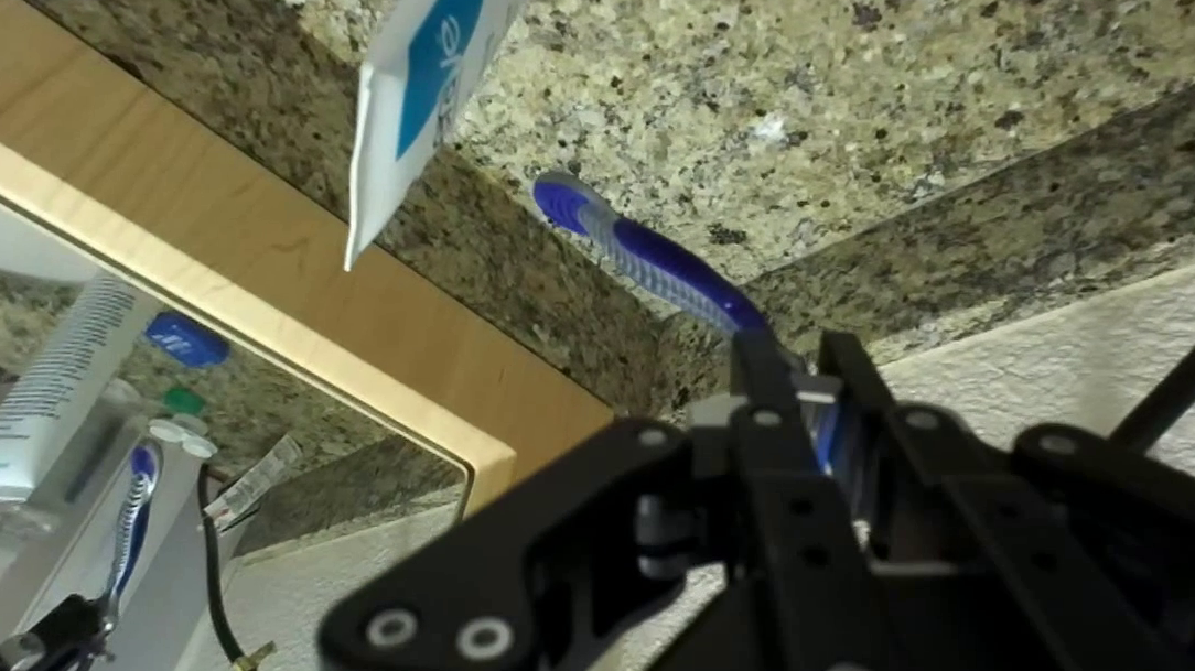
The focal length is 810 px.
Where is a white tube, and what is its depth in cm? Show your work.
Location: (44, 409)
Opposite edges: (23, 376), (84, 419)
Span in the image = √((84 - 23)² + (419 - 376)²) = 75 px
Actual span ≈ 3.9 cm
Depth = focal length × actual span / span in the image = 810 × 3.9 / 75 = 42.1 cm
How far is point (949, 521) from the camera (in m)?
0.102
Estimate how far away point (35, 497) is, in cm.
63.8
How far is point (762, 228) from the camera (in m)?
0.434
